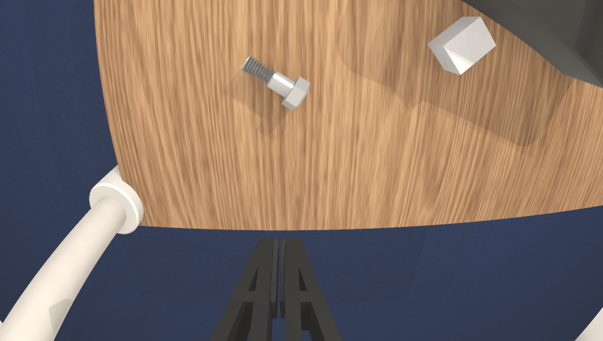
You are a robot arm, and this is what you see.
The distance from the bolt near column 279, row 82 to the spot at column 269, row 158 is 4 in.
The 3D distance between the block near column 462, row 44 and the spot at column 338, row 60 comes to 5 in.
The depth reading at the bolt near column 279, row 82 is 12 in.
